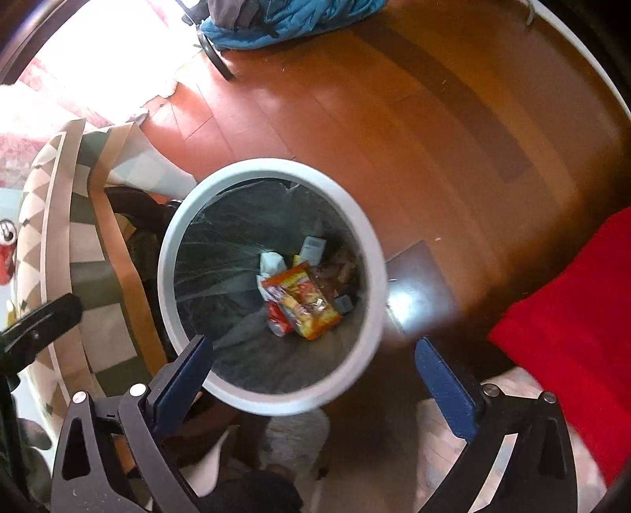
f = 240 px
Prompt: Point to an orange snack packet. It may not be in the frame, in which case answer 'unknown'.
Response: (306, 302)

